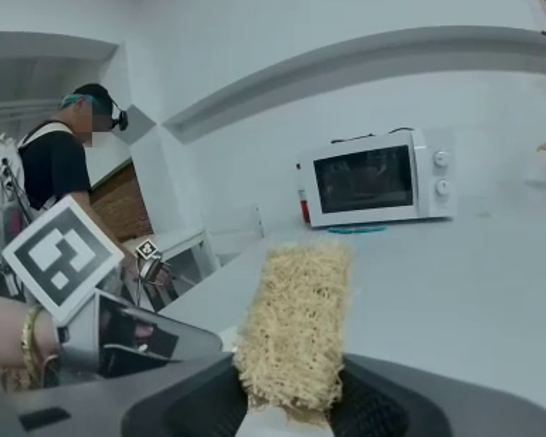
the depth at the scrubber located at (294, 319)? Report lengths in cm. 9.0 cm
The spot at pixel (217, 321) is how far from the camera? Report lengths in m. 0.301 m
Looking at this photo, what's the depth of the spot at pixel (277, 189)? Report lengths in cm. 122.9 cm
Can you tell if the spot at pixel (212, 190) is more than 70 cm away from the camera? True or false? true
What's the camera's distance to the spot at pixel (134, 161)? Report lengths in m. 1.503 m
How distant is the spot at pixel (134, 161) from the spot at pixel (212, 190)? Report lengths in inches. 28.0 in
